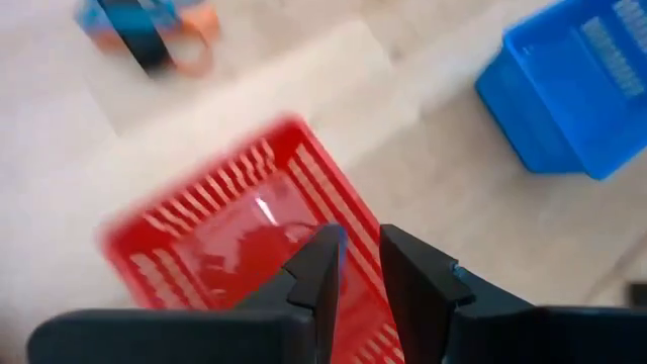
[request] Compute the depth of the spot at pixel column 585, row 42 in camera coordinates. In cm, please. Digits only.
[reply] 29.2
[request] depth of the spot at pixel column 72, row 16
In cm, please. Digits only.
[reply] 21.6
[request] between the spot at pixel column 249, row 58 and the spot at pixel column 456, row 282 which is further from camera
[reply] spot at pixel column 249, row 58
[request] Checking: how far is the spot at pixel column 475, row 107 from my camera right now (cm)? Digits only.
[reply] 26.4
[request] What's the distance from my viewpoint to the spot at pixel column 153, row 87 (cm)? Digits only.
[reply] 21.9
